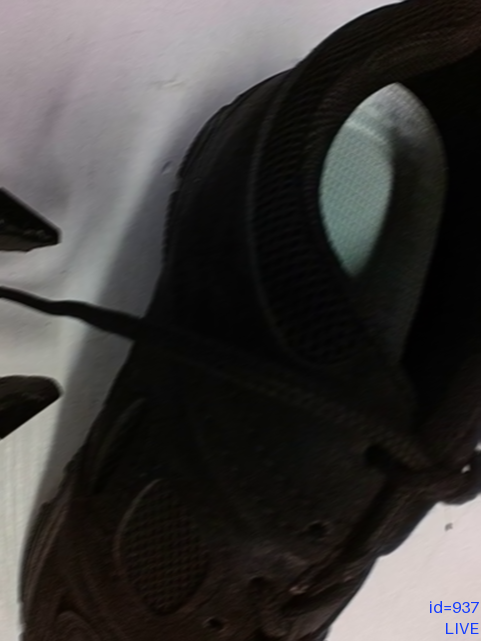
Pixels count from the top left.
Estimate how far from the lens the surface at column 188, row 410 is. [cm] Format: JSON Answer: {"answer_cm": 6.3}
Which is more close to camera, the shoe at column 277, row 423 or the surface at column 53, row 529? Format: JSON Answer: {"answer": "shoe at column 277, row 423"}
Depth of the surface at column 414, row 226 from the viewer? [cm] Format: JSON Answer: {"answer_cm": 10.8}
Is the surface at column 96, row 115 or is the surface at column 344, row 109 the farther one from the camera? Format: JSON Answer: {"answer": "surface at column 96, row 115"}
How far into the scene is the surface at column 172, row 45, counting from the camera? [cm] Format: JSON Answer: {"answer_cm": 15.0}
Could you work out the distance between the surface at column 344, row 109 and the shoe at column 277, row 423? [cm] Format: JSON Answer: {"answer_cm": 5.8}
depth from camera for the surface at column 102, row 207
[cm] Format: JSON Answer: {"answer_cm": 13.7}
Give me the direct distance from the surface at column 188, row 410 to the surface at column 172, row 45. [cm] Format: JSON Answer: {"answer_cm": 16.4}
